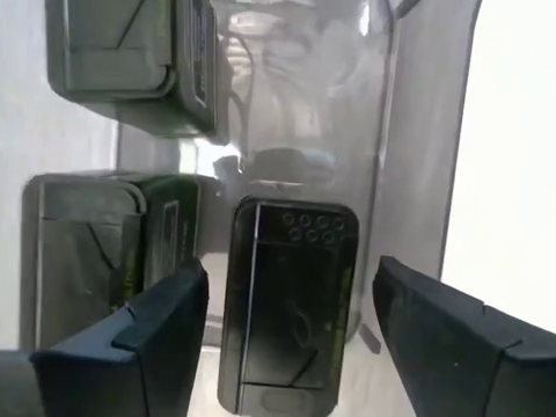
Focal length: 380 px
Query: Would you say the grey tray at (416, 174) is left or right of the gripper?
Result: Right, no doubt.
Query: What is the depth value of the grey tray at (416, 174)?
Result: 16.6cm.
